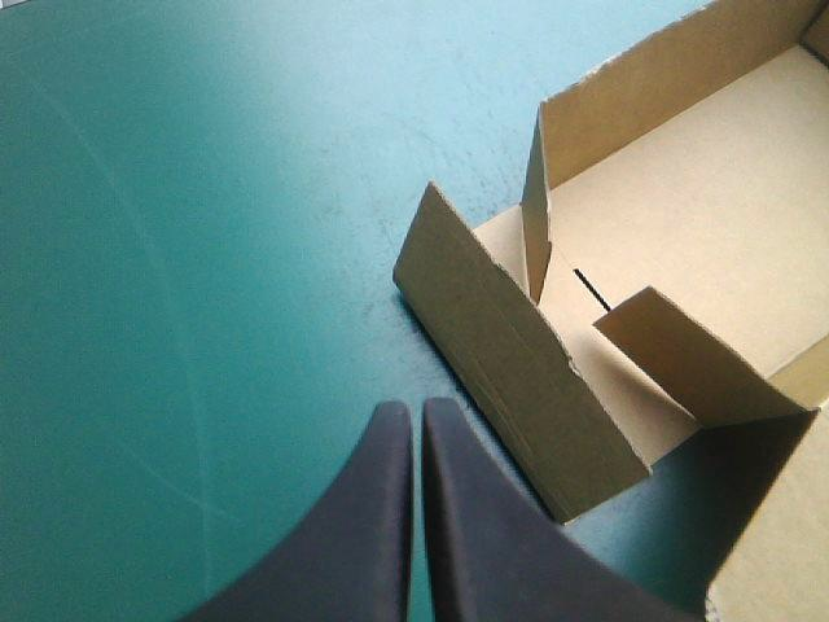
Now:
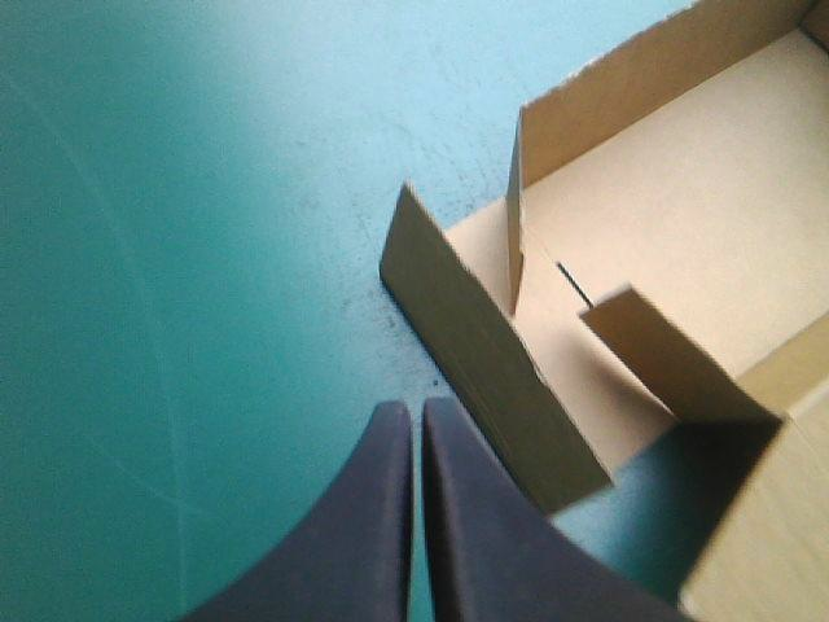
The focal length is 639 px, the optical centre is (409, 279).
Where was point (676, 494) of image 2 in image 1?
[699, 501]
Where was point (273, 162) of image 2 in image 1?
[297, 169]
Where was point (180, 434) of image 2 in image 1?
[206, 436]
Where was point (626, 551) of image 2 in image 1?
[648, 557]
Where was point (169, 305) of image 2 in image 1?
[194, 309]
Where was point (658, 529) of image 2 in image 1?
[681, 536]
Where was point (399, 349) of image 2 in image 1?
[421, 353]
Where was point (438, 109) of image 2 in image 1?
[459, 116]
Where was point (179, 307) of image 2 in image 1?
[204, 311]
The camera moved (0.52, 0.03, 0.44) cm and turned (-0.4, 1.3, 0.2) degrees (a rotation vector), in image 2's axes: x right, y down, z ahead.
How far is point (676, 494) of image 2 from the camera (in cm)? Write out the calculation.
In image 1: (699, 501)
Lens distortion: small
Corrected for the turn = (699, 501) rotated by (0.4, -1.3, -0.2) degrees = (682, 493)
Shift in x = 682 - 676 = 6 px, too small to triangulate
Depth: about 38.3 cm
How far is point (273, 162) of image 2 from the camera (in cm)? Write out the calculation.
In image 1: (297, 169)
Lens distortion: small
Corrected for the turn = (297, 169) rotated by (0.4, -1.3, -0.2) degrees = (281, 164)
Shift in x = 281 - 273 = 8 px, too small to triangulate
Depth: about 47.9 cm
